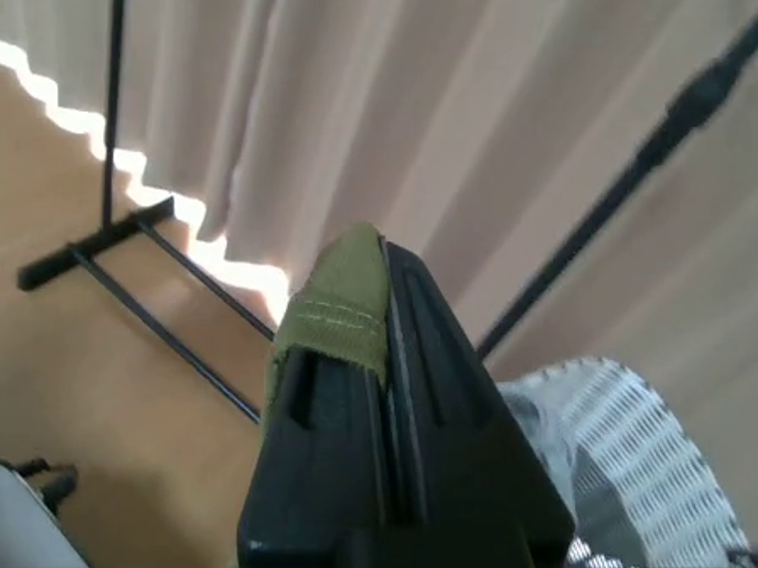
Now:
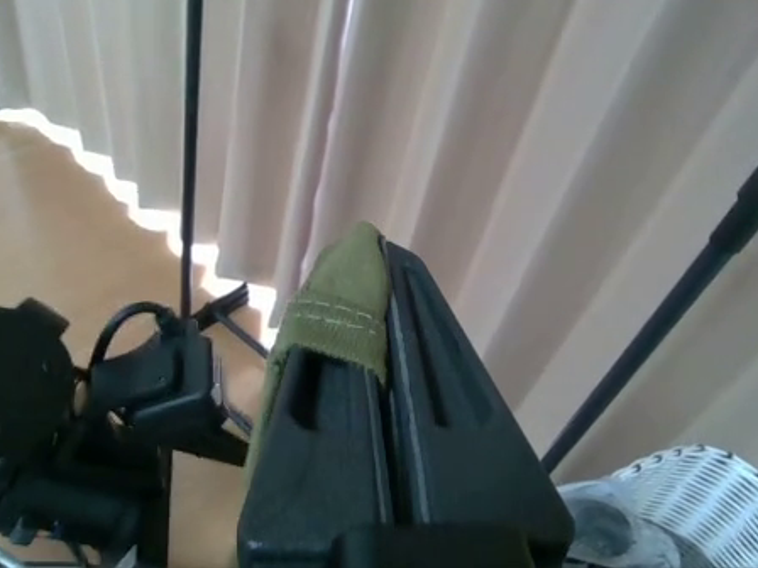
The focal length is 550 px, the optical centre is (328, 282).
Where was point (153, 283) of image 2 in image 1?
[73, 190]
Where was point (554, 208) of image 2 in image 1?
[490, 126]
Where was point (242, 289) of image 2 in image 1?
[169, 201]
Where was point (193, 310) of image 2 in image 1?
[115, 217]
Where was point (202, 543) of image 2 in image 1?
[122, 449]
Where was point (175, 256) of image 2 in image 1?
[97, 160]
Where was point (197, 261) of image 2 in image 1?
[121, 167]
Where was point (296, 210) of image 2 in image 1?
[230, 116]
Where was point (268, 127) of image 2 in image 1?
[203, 20]
